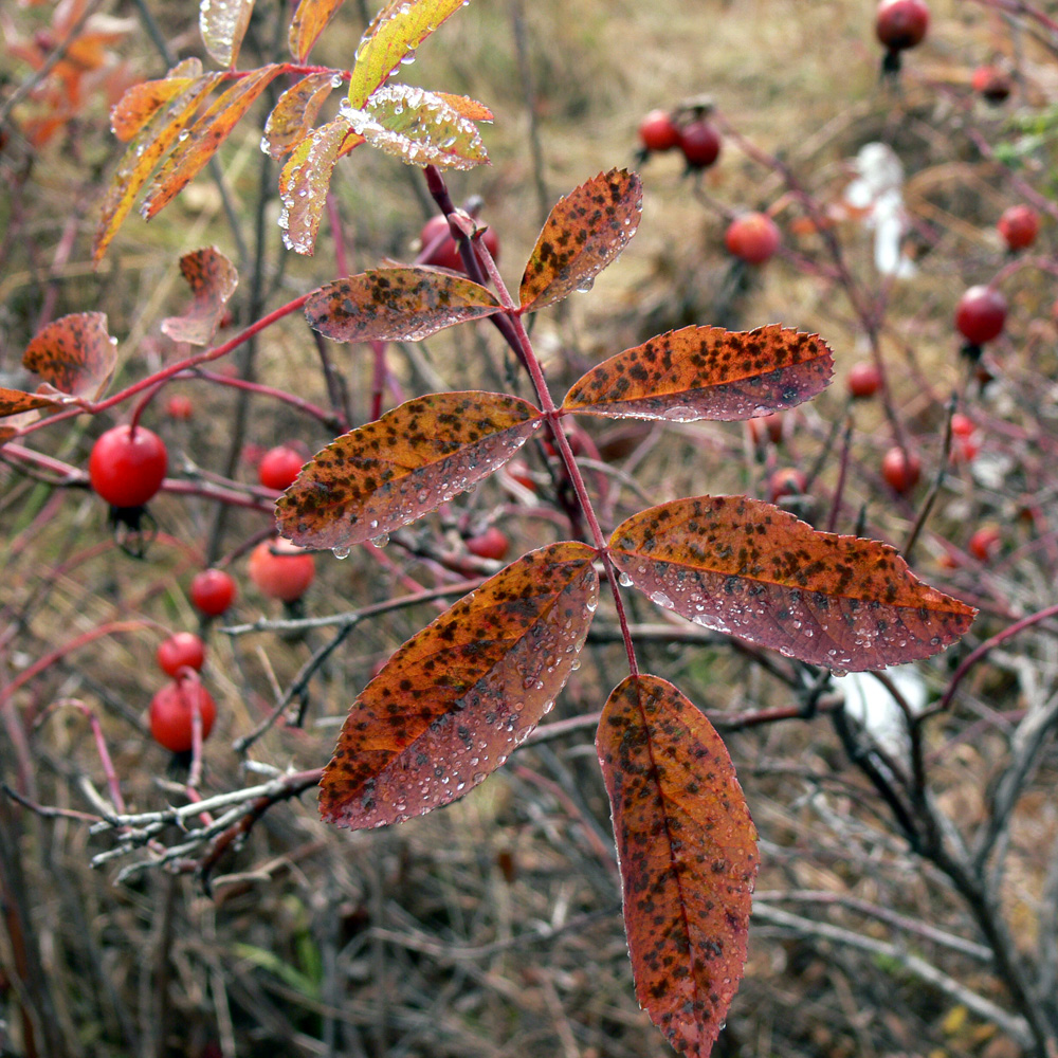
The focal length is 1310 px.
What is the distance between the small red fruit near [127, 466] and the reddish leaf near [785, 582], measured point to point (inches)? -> 4.5
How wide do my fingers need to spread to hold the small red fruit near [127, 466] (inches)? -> 0.5
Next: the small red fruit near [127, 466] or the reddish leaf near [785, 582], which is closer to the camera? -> reddish leaf
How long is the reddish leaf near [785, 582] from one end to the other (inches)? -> 1.5
